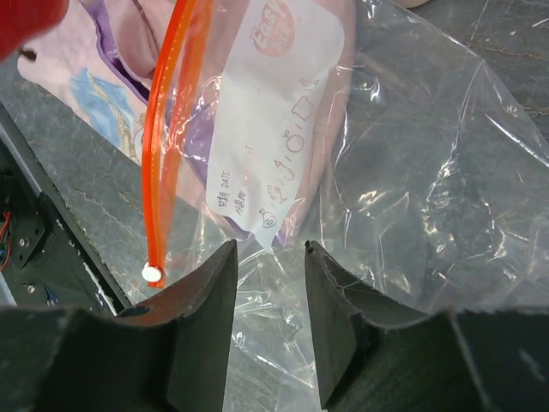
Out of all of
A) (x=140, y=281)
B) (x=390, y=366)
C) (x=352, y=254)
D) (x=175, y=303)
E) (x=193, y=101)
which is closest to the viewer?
(x=390, y=366)

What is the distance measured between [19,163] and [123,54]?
0.819 ft

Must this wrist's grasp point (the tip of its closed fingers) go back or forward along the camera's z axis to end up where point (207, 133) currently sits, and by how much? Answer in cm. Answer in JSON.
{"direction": "forward", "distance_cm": 2.9}

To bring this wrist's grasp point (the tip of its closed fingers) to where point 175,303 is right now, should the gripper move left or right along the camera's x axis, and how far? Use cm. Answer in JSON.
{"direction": "left", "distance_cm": 2.2}

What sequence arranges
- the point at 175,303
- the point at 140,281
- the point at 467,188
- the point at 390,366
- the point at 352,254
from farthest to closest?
the point at 140,281
the point at 352,254
the point at 467,188
the point at 175,303
the point at 390,366

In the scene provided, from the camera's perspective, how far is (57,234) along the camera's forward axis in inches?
14.61

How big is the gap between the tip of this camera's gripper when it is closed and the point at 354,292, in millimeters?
66

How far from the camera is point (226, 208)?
20.0 cm

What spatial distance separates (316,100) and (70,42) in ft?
0.979

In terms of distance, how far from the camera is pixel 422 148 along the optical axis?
213 millimetres

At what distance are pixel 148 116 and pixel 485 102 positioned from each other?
197mm

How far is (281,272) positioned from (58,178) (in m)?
0.296

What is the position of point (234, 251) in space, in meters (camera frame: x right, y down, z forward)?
(-0.016, 0.018, 0.135)

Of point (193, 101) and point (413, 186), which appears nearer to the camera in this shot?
point (193, 101)

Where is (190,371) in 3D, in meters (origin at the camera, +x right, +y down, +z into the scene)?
(-0.016, 0.032, 0.065)

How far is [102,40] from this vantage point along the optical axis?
0.312 metres

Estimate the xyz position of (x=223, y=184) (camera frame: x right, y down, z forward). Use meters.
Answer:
(-0.029, -0.013, 0.191)

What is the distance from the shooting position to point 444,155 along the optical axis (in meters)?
0.207

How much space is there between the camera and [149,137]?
7.39 inches

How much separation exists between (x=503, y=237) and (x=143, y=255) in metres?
0.283

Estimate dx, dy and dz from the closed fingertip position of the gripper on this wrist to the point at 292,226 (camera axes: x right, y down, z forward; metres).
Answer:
(0.012, -0.006, 0.040)

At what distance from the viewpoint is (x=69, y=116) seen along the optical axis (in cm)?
38.1

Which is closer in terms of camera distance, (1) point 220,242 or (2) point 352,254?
(2) point 352,254

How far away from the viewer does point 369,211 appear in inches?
8.85

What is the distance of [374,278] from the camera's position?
21.9 cm

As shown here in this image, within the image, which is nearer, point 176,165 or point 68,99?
point 176,165

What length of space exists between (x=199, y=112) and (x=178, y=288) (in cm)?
11.2
